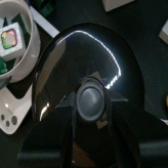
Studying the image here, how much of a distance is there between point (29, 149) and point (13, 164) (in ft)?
0.872

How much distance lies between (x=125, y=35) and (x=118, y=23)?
26 mm

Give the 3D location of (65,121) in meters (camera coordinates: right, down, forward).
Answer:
(-0.011, 0.016, 0.094)

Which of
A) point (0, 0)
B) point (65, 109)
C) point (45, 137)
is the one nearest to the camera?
point (45, 137)

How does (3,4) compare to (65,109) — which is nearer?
(65,109)

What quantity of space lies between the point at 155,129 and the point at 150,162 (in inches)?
0.56

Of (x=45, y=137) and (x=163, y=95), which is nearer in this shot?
(x=45, y=137)

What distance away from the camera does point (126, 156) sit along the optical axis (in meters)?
0.110

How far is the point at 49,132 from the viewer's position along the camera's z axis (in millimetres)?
84

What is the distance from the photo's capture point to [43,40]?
33.4 centimetres

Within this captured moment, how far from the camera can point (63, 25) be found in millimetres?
348

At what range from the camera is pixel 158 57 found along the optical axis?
0.313 meters

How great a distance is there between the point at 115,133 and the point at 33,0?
1.100 feet

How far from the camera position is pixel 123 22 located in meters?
0.336

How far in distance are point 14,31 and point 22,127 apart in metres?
0.137

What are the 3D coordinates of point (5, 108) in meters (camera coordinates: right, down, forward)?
(-0.148, 0.034, 0.303)

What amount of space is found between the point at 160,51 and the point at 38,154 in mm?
305

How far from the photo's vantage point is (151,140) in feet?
0.244

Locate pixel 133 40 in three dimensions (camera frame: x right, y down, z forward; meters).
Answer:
(0.101, -0.066, 0.325)

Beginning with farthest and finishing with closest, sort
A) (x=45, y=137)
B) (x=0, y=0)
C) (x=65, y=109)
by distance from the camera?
(x=0, y=0) > (x=65, y=109) > (x=45, y=137)

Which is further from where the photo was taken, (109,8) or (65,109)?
(109,8)

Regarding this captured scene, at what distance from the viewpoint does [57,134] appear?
0.082m

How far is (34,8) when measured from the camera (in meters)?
0.363
